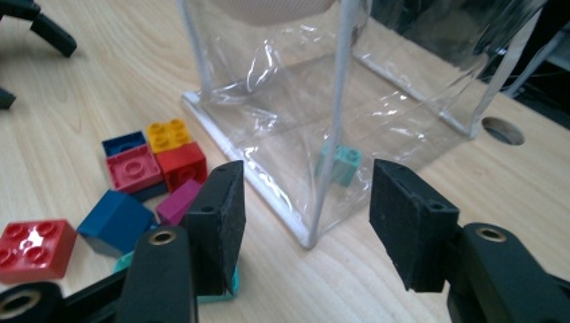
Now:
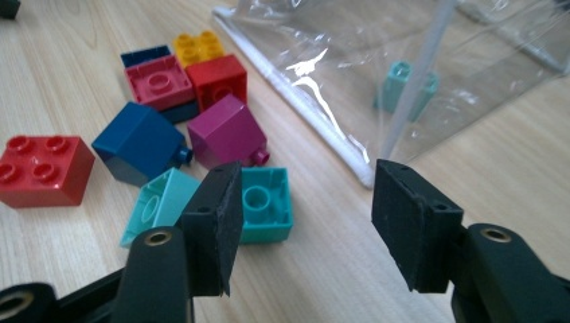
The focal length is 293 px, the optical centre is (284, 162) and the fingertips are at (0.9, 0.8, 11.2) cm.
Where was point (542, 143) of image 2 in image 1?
[452, 198]
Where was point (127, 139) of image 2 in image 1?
[106, 222]
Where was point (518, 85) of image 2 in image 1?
[435, 149]
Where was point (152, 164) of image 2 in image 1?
[126, 241]
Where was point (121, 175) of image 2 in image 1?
[100, 249]
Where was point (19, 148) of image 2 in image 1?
[14, 235]
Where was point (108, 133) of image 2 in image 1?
[91, 218]
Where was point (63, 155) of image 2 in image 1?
[52, 237]
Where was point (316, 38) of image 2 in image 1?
[269, 115]
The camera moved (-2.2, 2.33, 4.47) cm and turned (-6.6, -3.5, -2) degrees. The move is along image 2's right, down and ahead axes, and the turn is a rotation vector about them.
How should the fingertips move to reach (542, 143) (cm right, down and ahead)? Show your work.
In image 1: (452, 198)
Lens distortion: small
Without the rotation = (452, 198) rotated by (6.6, 3.5, 2) degrees = (474, 171)
Disparity in x = 474 - 542 = -68 px
Pixels from centre = 474 - 284 = 190 px
Depth = (focal length × move right - pixels from centre × move ahead) / disparity = (293 × (-2.2) - 190 × 4.47) / (-68) = (-644.6 - 849.3) / (-68) = -1493.9 / (-68) = 22.0 cm
Right of the camera ≈ 19.6 cm
Down from the camera ≈ -1.5 cm
From the fingertips = (right, down, depth) - fingertips = (19.6, -1.5, 22.0) - (0.9, 0.8, 11.2) = (18.7, -2.3, 10.8) cm
If I closed now, would that point be between the fingertips? no
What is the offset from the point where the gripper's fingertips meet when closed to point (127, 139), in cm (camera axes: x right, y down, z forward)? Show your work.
In image 1: (106, 222)
Lens distortion: small
Without the rotation = (106, 222) rotated by (6.6, 3.5, 2) degrees = (131, 180)
Disparity in y = 180 - 139 = 41 px
Pixels from centre = 180 - 162 = 18 px
Depth = (focal length × move down - pixels from centre × move ahead) / disparity = (293 × 2.33 - 18 × 4.47) / 41 = (682.69 - 80.46) / 41 = 602.23 / 41 = 14.7 cm
Right of the camera = (x - centre x) × depth / focal length = (127 - 284) × 14.7 / 293 = -7.9 cm
Down from the camera = (y - centre y) × depth / focal length = (139 - 162) × 14.7 / 293 = -1.2 cm
From the fingertips = (right, down, depth) - fingertips = (-7.9, -1.2, 14.7) - (0.9, 0.8, 11.2) = (-8.8, -2.0, 3.5) cm
If I closed now, would that point be between the fingertips? no
